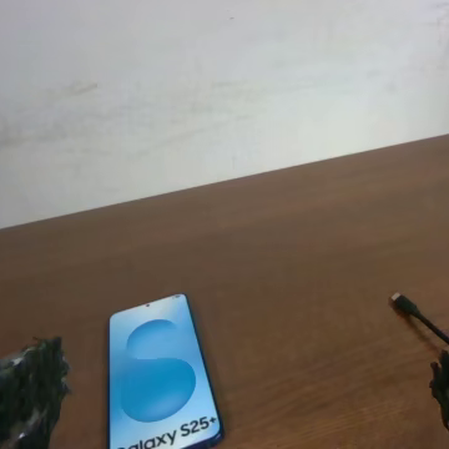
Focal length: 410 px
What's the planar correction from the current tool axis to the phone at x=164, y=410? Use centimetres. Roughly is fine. 7 centimetres left, then 17 centimetres down
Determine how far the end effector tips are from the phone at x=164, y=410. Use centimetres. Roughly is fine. ~22 centimetres
